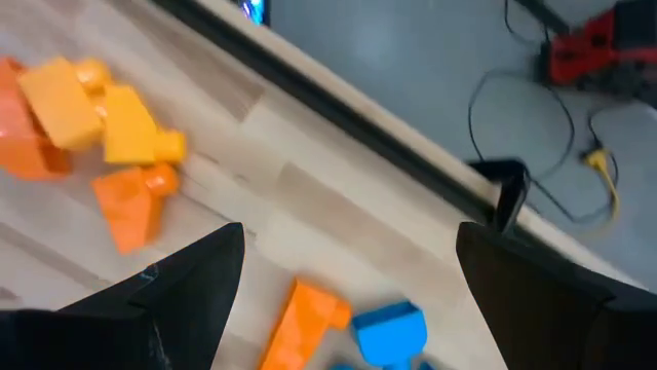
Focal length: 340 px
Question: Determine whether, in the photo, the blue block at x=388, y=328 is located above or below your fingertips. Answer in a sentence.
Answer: In the photo, the blue block at x=388, y=328 is below the fingertips.

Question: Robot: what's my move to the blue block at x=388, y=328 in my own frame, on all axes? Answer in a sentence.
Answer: Travel 44 mm to the right, 171 mm down and 137 mm forward.

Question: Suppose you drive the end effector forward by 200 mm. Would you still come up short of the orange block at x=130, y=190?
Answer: no

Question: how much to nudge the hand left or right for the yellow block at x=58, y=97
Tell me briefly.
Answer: 222 mm to the left, approximately.

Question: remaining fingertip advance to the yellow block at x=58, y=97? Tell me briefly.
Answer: Around 169 mm forward.

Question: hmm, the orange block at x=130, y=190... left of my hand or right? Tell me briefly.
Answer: Left, I think.

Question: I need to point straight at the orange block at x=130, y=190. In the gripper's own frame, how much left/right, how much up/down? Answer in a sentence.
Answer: Move the gripper 168 mm to the left and 44 mm down.

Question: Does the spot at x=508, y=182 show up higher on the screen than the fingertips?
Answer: Yes.

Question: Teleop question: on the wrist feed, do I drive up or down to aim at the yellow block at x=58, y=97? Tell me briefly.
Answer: Should be up.

